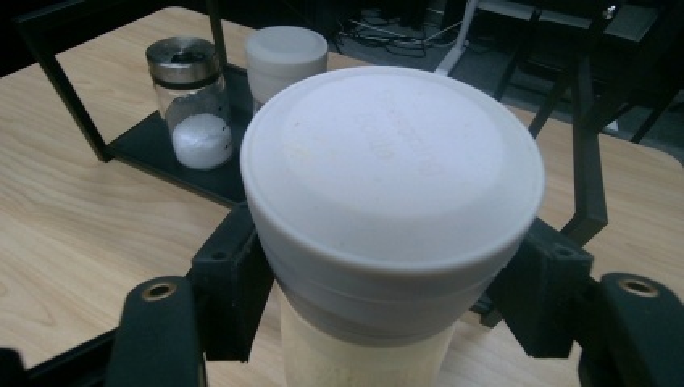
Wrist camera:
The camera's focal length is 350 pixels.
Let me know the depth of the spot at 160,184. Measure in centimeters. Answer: Around 32.2 cm.
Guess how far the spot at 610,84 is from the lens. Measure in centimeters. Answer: Around 19.9 cm.
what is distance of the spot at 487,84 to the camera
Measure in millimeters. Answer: Around 1789 mm.
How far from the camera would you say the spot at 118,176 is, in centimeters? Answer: Around 32.4 cm.
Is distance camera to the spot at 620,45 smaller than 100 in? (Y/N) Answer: Y.
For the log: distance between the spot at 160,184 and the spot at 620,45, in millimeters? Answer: Around 1491 mm.
